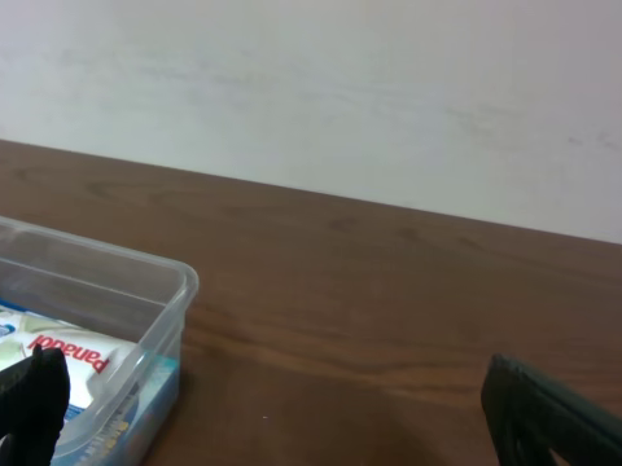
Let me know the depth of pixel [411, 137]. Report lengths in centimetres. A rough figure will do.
58 centimetres.
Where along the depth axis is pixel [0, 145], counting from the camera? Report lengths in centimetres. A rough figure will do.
62 centimetres.
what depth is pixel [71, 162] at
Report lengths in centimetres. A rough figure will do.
60 centimetres.
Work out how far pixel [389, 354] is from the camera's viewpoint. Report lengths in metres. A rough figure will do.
0.36 metres.
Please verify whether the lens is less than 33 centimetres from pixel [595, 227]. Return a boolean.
False
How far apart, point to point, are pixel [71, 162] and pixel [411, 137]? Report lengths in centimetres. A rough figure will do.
49 centimetres.
